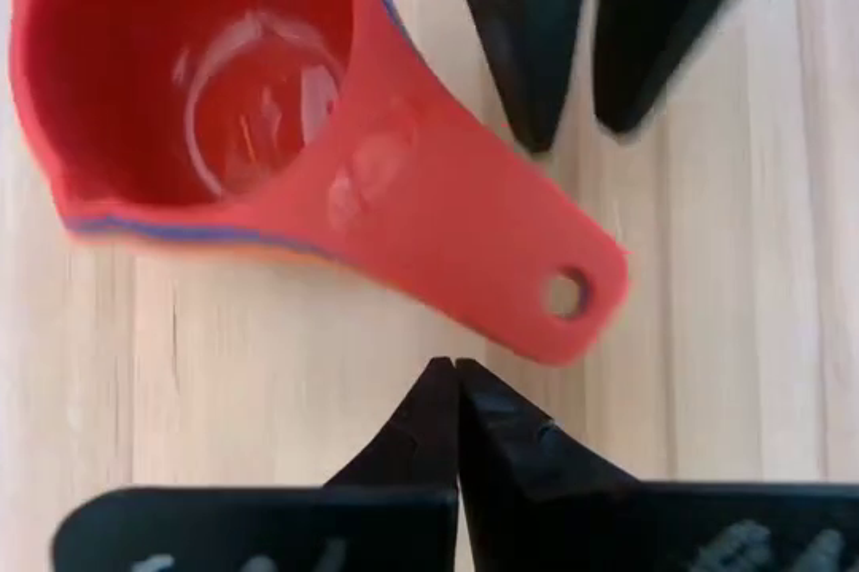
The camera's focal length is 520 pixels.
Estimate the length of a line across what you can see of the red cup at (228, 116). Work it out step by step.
Physical size ≈ 12.3 cm
Endpoints: (12, 58), (584, 214)
Apparent size = sqrt((584 - 12)^2 + (214 - 58)^2) = 593 px
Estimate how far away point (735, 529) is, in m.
0.035
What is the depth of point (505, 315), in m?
0.102
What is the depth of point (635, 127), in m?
0.107
